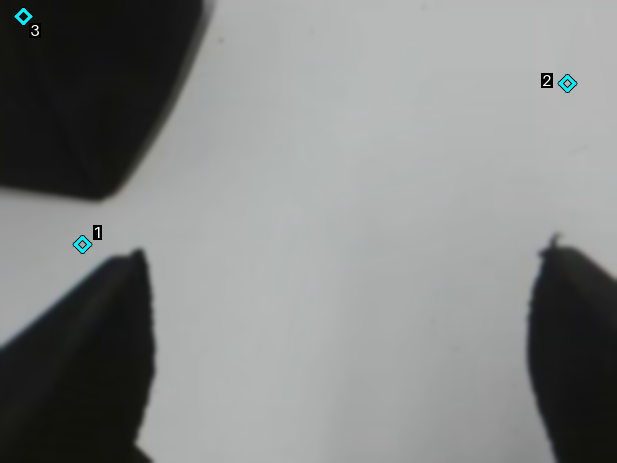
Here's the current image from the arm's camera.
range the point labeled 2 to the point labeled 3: 273 mm
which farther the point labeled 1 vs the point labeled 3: The point labeled 1
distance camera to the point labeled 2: 399 mm
